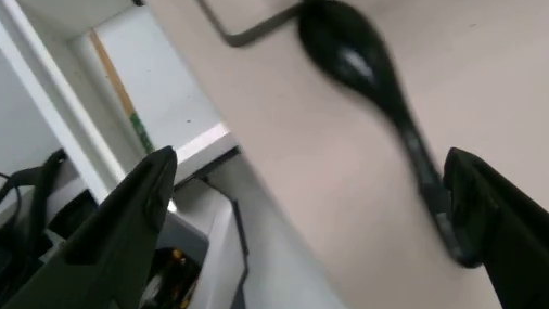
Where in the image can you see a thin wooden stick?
[120, 91]

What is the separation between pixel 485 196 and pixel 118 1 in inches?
24.39

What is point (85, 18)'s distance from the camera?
580 mm

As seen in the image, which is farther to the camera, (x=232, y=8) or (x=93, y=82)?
(x=93, y=82)

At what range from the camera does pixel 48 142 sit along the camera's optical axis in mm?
949

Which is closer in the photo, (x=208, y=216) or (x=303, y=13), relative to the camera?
(x=303, y=13)

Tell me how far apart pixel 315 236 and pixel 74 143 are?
1.190 feet

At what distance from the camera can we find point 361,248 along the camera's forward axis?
0.601 ft

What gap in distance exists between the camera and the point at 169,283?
0.773 meters

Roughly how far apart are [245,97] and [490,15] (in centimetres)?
12.9

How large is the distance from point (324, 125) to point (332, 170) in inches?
0.95

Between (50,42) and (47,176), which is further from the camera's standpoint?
(47,176)

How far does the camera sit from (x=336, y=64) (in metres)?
0.176

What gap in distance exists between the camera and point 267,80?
0.618 ft

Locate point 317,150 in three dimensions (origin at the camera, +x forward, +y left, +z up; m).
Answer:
(0.185, -0.022, 0.002)

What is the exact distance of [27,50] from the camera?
46.2 cm

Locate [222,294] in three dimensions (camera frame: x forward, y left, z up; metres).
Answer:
(0.709, 0.103, -0.282)

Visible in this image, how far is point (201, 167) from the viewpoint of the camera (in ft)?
1.934
